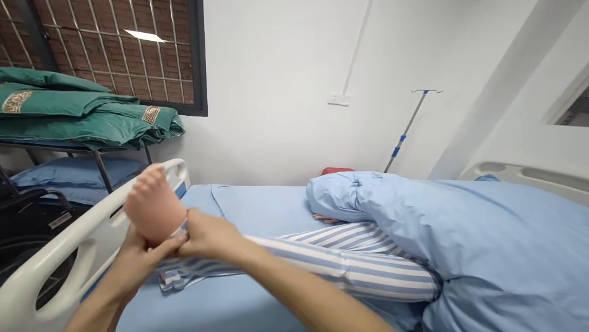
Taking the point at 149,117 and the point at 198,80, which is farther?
the point at 198,80

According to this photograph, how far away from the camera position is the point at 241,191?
42.76 inches

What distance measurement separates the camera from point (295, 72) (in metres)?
1.399

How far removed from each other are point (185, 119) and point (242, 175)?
0.730 meters

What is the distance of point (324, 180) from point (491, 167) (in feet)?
4.514

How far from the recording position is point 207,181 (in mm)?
1715

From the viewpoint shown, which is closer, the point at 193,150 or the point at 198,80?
the point at 198,80

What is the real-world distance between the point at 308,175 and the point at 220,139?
846 millimetres

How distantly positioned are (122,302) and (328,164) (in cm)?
156.3

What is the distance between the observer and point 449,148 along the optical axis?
5.005 ft

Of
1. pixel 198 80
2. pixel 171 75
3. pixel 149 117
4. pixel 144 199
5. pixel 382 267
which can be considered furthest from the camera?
pixel 171 75

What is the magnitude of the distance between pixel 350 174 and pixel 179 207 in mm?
786

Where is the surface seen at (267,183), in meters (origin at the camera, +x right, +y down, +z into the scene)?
(-0.259, 0.219, 1.767)

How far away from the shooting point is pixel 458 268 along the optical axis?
433mm

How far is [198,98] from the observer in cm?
134.7

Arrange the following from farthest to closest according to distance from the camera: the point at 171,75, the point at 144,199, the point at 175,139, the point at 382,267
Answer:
the point at 171,75, the point at 175,139, the point at 382,267, the point at 144,199

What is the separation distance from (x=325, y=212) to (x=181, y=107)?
4.571ft

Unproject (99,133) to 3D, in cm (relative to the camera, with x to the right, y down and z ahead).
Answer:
(-89.6, -19.7, 84.6)

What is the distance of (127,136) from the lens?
937 millimetres

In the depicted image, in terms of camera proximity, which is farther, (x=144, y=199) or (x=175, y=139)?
(x=175, y=139)

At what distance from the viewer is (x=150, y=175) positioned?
8.85 inches

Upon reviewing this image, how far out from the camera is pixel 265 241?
336mm

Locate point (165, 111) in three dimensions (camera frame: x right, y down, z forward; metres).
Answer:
(-0.797, -0.437, 1.166)
